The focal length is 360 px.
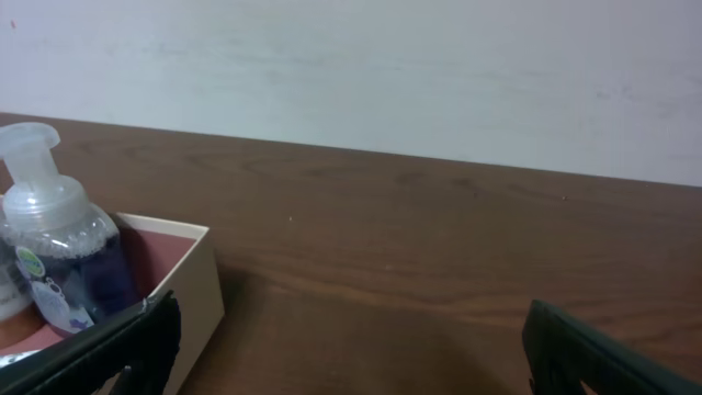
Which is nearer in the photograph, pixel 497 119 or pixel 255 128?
pixel 497 119

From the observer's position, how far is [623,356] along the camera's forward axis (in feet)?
0.21

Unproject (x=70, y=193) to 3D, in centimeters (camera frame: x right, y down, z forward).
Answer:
(-17.6, -0.1, 22.4)

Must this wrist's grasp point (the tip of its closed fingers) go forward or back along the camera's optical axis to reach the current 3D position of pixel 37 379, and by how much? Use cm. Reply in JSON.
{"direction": "back", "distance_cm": 3.7}

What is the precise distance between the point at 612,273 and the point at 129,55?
0.77 m

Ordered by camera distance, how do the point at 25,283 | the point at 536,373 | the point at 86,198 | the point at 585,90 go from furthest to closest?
the point at 585,90
the point at 25,283
the point at 86,198
the point at 536,373

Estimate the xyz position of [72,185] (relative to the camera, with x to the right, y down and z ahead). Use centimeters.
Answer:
(-17.8, -0.6, 22.8)

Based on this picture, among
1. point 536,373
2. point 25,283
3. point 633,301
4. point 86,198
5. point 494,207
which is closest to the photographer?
point 536,373

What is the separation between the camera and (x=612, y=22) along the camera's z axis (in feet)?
1.56

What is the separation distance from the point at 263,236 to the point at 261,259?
3.9cm

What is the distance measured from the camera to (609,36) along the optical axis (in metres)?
0.48

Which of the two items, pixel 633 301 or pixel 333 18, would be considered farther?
pixel 333 18

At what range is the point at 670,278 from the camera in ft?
1.23

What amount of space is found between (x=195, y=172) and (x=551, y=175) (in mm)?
561

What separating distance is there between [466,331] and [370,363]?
0.298 ft

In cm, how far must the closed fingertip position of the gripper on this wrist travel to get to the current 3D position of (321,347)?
20.9

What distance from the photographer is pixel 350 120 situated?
0.60 meters

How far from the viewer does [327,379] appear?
0.26 m

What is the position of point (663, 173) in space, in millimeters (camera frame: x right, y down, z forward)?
(507, -35, 566)

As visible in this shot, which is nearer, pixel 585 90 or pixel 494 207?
pixel 494 207

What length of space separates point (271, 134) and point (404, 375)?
475 millimetres

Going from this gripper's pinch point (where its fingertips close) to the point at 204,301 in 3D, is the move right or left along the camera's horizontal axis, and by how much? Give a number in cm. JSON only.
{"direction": "left", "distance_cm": 10.6}

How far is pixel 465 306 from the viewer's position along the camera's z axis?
0.33 metres

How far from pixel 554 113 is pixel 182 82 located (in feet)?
2.00

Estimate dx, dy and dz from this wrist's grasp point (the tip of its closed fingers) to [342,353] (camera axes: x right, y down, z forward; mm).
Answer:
(-4, 90, 185)

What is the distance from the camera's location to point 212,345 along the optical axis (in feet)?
0.92

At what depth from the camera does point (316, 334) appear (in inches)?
11.62
